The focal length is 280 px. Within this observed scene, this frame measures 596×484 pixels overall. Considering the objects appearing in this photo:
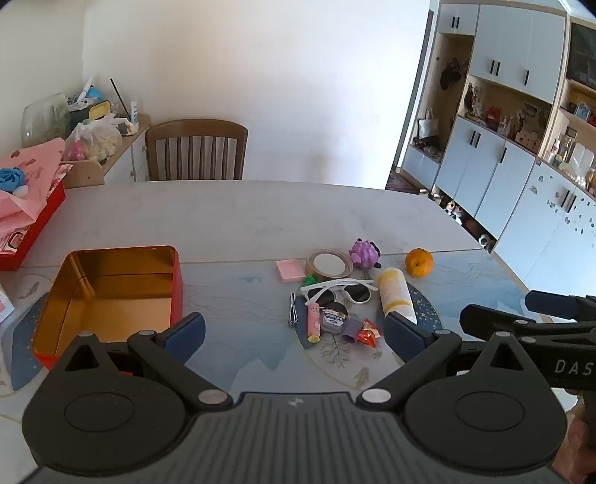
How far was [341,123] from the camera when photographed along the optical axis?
128.1 cm

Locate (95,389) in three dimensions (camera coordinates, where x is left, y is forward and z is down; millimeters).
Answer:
(52, 51, 37)

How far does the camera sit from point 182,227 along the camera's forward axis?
499 millimetres

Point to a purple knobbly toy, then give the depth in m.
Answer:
[364,253], 0.454 m

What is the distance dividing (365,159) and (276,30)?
2.706ft

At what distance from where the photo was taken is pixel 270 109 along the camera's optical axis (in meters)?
1.159

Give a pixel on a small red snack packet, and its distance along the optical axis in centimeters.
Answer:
[368,333], 34.5 centimeters

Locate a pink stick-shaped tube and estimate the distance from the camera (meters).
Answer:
(314,322), 0.359 meters

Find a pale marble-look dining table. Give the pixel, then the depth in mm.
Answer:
[231,212], 561 mm

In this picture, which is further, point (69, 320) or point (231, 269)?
point (231, 269)

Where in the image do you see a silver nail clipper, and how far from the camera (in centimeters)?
[292,315], 37.8 centimeters

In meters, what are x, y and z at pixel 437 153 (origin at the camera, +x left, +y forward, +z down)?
(-1.528, 2.595, -1.020)

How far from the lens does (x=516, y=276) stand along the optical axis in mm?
1700

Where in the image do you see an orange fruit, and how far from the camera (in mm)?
[419,262], 459 mm

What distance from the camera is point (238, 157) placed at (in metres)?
1.155

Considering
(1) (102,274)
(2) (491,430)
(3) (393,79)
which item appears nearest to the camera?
(2) (491,430)

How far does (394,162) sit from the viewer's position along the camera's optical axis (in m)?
3.066

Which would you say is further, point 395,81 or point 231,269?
point 395,81

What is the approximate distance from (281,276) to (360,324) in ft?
0.464

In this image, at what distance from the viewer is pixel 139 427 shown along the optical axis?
0.043 metres

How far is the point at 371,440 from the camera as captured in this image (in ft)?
0.147

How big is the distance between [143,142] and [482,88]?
284.7cm

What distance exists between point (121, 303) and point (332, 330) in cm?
30.2
